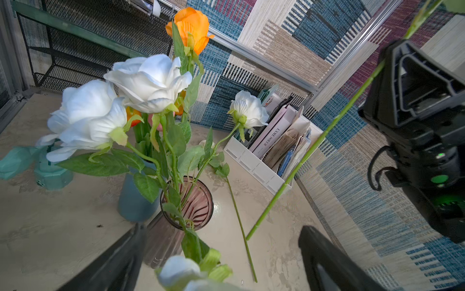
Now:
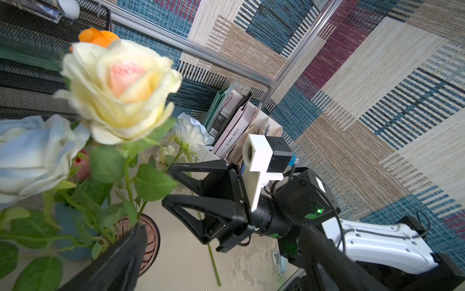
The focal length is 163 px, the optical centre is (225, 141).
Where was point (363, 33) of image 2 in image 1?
[426, 33]
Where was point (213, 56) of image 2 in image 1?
[259, 58]
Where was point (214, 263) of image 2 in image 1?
[250, 258]
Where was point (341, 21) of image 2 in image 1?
[397, 24]
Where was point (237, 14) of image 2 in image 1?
[285, 18]
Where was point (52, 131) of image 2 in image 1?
[172, 62]
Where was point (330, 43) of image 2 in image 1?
[383, 47]
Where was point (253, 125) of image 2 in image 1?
[291, 130]
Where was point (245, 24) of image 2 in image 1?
[292, 28]
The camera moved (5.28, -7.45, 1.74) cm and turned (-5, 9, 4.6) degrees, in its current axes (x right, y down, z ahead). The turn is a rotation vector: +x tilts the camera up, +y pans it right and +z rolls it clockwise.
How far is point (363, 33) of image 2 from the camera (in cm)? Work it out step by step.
In image 1: (426, 33)
Lens distortion: small, but non-square pixels can throw off triangulation
Estimated depth ≈ 64.9 cm
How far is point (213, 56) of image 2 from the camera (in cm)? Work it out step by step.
In image 1: (259, 58)
Lens distortion: small, but non-square pixels can throw off triangulation
Estimated depth ≈ 64.0 cm
